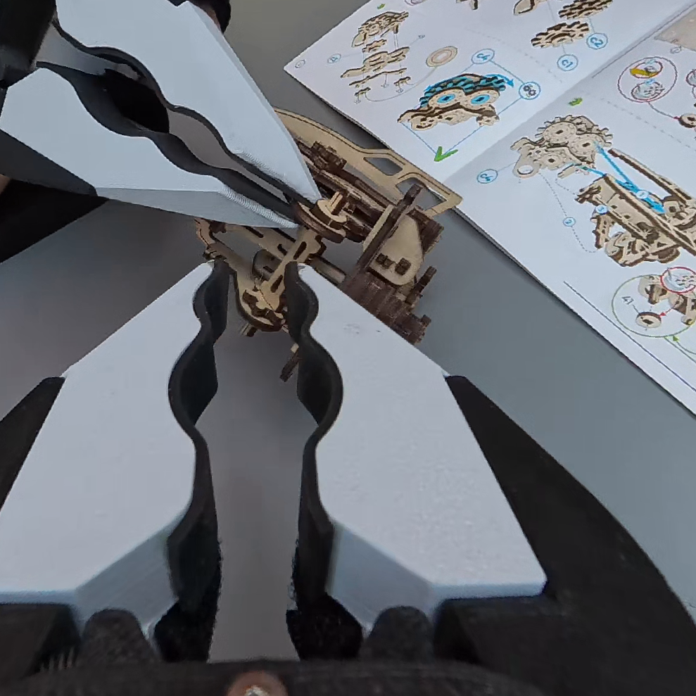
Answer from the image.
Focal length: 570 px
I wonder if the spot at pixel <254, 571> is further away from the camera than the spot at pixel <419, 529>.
Yes.
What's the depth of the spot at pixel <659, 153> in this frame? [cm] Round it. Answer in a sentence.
Judging by eye, the spot at pixel <659, 153> is 22 cm from the camera.
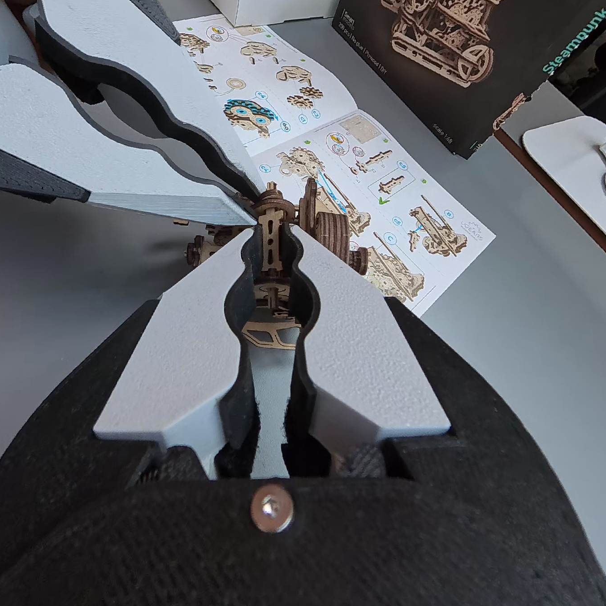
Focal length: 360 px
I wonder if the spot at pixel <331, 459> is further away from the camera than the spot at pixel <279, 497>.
Yes.
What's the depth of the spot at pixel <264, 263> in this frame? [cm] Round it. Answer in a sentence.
Judging by eye, the spot at pixel <264, 263> is 14 cm from the camera.
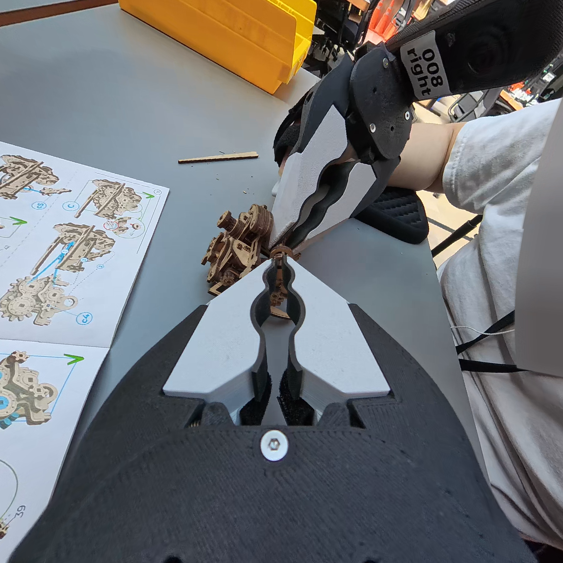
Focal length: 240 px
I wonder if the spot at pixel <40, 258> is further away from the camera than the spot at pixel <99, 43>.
No.
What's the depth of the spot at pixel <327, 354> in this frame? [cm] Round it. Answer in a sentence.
Judging by eye, the spot at pixel <327, 354> is 7 cm from the camera.
